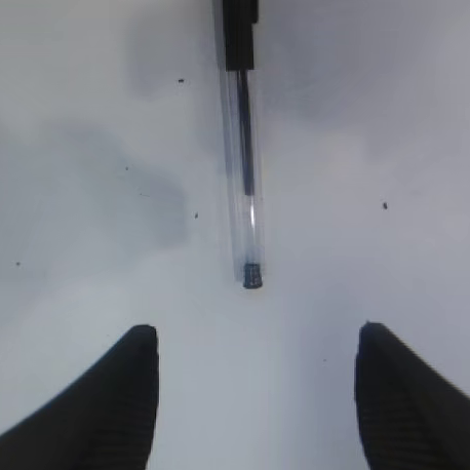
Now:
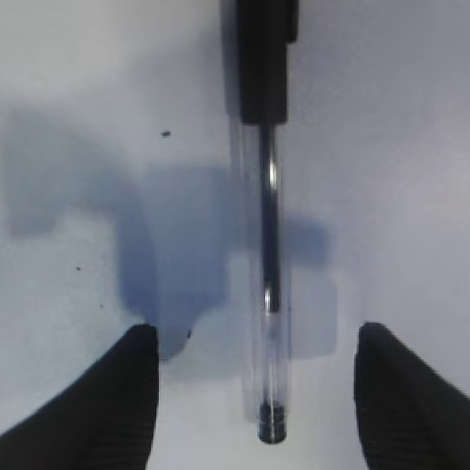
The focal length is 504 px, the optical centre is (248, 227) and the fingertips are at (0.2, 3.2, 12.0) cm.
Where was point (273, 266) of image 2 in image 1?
[248, 162]
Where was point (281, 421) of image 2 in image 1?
[258, 272]
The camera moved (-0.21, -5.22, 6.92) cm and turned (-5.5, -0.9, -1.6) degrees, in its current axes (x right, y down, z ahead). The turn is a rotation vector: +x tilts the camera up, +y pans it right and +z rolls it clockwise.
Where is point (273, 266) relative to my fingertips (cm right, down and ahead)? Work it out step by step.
In image 1: (248, 162)
Lens distortion: small
Without the rotation = (248, 162) rotated by (5.5, 0.9, 1.6) degrees = (259, 112)
Parallax in y = 112 − 266 = -154 px
Pixels from centre = 112 − 227 = -115 px
Depth = (focal length × move down − pixels from centre × move ahead) / parallax = (504 × (-5.22) − (-115) × 6.92) / (-154) = (-2630.88 − (-795.8)) / (-154) = -1835.08 / (-154) = 11.9 cm
Right of the camera = (x − centre x) × depth / focal length = (273 − 248) × 11.9 / 504 = 0.6 cm
Down from the camera = (y − centre y) × depth / focal length = (266 − 227) × 11.9 / 504 = 0.9 cm
Offset = (right, down, depth) − fingertips = (0.6, 0.9, 11.9) − (0.2, 3.2, 12.0) = (0.4, -2.3, -0.1) cm
Would the fingertips close on that exact spot? no
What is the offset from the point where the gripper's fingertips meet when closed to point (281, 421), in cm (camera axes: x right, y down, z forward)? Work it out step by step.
In image 1: (258, 272)
Lens distortion: small
Without the rotation = (258, 272) rotated by (5.5, 0.9, 1.6) degrees = (265, 224)
Parallax in y = 224 − 421 = -197 px
Pixels from centre = 224 − 227 = -3 px
Depth = (focal length × move down − pixels from centre × move ahead) / parallax = (504 × (-5.22) − (-3) × 6.92) / (-197) = (-2630.88 − (-20.76)) / (-197) = -2610.12 / (-197) = 13.2 cm
Right of the camera = (x − centre x) × depth / focal length = (281 − 248) × 13.2 / 504 = 0.9 cm
Down from the camera = (y − centre y) × depth / focal length = (421 − 227) × 13.2 / 504 = 5.1 cm
Offset = (right, down, depth) − fingertips = (0.9, 5.1, 13.2) − (0.2, 3.2, 12.0) = (0.7, 1.9, 1.2) cm
Would the fingertips close on that exact spot? no
